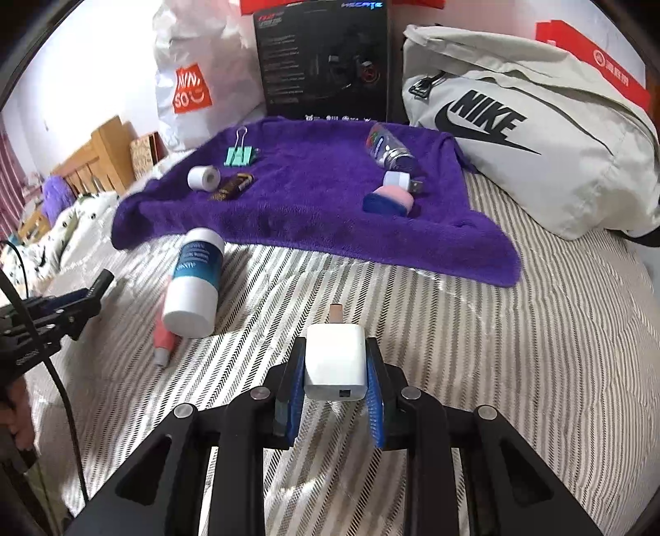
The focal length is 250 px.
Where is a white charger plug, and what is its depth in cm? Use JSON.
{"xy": [335, 350], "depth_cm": 10.1}
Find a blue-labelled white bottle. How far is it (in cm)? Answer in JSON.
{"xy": [191, 300], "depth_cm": 13.2}
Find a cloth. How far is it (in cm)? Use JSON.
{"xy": [314, 172], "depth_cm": 26.0}
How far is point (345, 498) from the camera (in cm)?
8.9
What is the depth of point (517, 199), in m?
0.215
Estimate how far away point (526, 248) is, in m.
0.183
